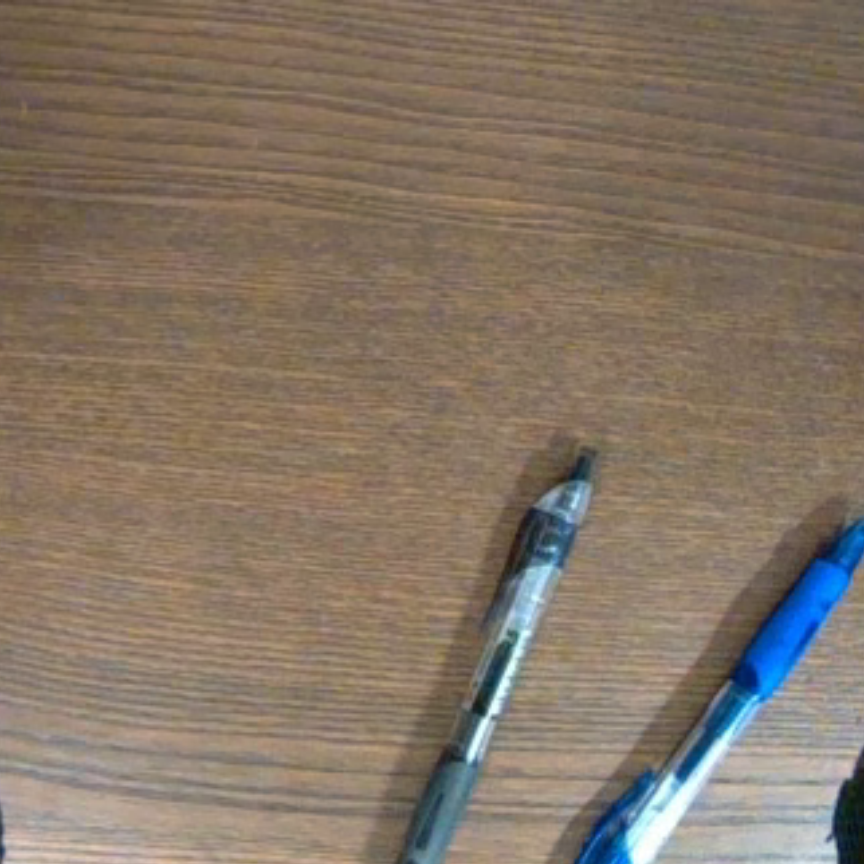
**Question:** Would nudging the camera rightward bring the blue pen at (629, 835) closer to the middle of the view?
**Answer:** yes

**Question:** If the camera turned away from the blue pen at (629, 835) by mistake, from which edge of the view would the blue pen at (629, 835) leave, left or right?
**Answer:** right

